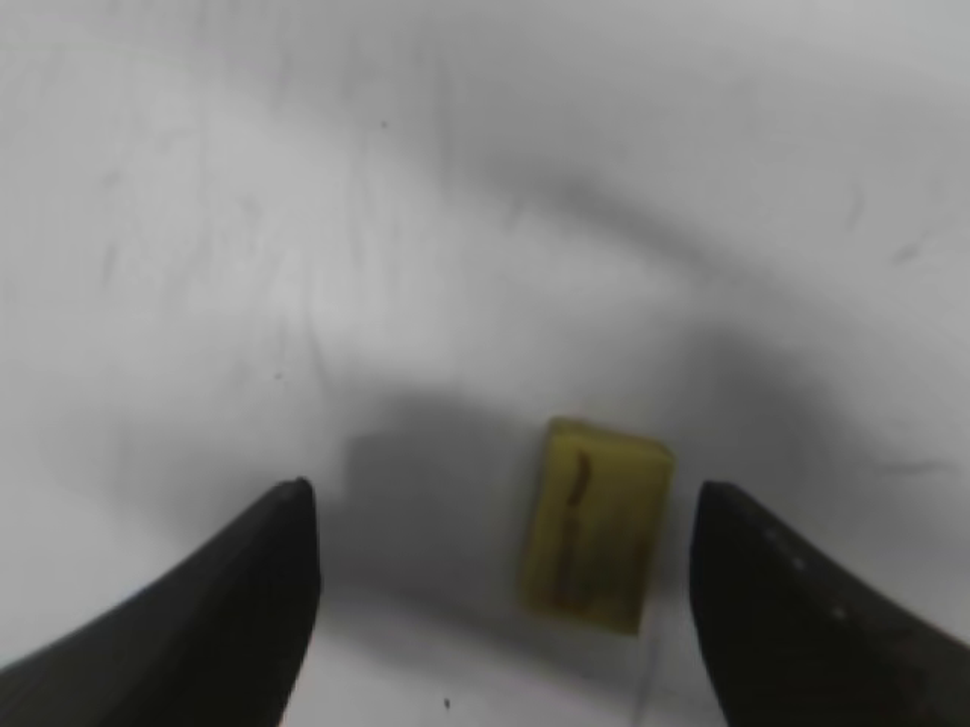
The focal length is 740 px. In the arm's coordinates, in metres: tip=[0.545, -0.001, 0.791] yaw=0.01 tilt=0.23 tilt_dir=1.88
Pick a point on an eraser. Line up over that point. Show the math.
Eraser: pixel (594, 524)
Where the gripper would land: (504, 488)
Gap right in the picture ≈ 0.016 m
Gap up in the picture ≈ -0.002 m
Picture right, in the arm's axes = (cos(yaw), sin(yaw)) = (cos(0.01), sin(0.01)) = (1.000, 0.010)
Picture up, in the arm's axes = (-sin(yaw), cos(yaw)) = (-0.010, 1.000)
Move = gap right × picture right + gap up × picture up = 0.016 × (1.000, 0.010) + (-0.002) × (-0.010, 1.000) = (0.016, -0.002) m
New position = tip + move = (0.545, -0.001) + (0.016, -0.002) = (0.561, -0.003) m
Length of the move = √(0.016² + (-0.002)²) = 0.016 m
Lined up before the move (within 0.02 m)? 0.016 < 0.02, so yes
